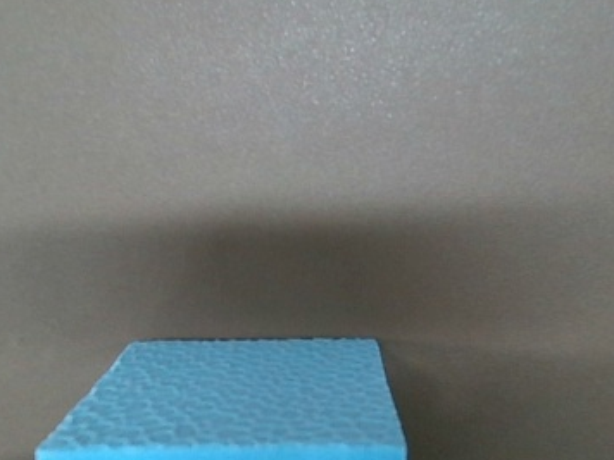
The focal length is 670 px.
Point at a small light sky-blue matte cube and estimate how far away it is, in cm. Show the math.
Pixel: (225, 452)
Opposite edges: (37, 454), (406, 454)
Apparent span = 406 − 37 = 369 px
Actual span ≈ 5.6 cm
Distance from the camera = focal length × actual span ÷ apparent span = 670 × 5.6 ÷ 369 = 10.2 cm
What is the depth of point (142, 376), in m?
0.130
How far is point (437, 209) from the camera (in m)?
0.141
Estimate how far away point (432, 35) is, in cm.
13.6
